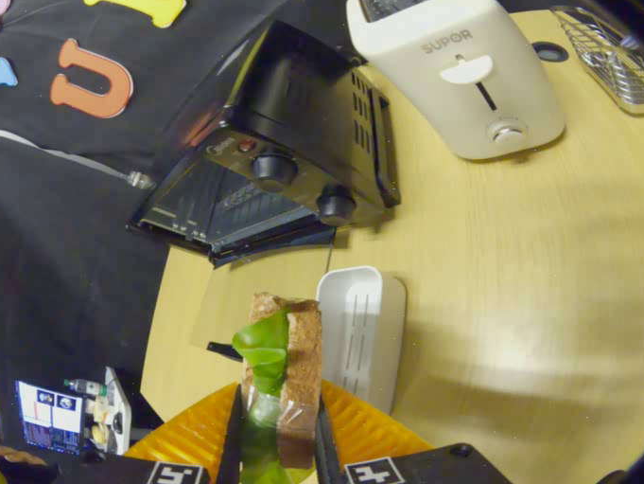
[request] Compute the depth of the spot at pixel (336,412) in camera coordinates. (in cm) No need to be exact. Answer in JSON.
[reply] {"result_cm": 10}
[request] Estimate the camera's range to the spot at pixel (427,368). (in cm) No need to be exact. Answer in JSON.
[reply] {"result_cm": 22}
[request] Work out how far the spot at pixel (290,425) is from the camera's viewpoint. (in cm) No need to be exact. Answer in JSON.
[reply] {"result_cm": 9}
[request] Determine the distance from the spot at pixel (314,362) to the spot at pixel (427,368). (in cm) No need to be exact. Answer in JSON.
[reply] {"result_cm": 15}
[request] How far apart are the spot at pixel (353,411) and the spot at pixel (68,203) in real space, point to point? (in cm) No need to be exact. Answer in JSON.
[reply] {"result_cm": 128}
